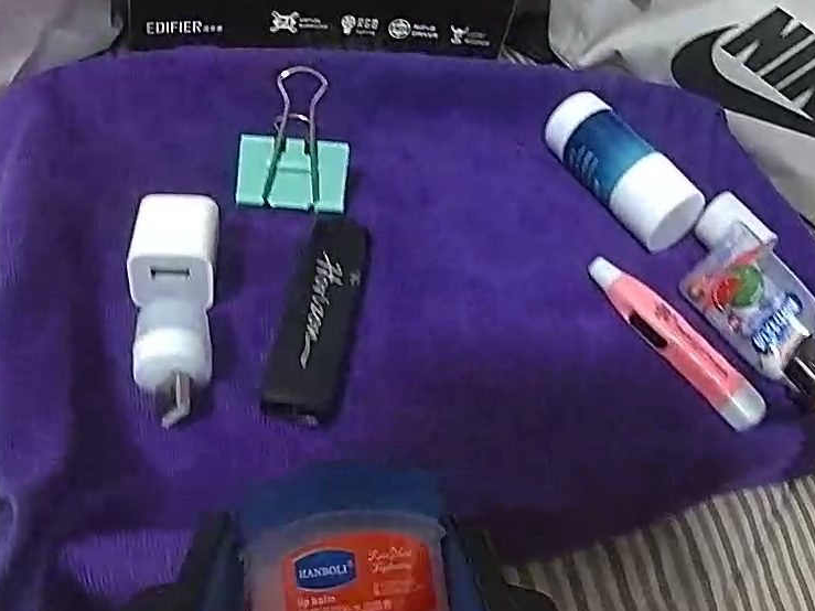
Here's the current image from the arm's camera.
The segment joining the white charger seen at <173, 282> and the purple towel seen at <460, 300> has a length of 10 cm.
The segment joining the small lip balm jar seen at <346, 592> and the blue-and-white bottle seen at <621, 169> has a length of 23 cm.
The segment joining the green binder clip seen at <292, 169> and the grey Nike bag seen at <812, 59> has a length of 28 cm.
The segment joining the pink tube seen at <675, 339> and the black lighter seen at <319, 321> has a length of 13 cm.
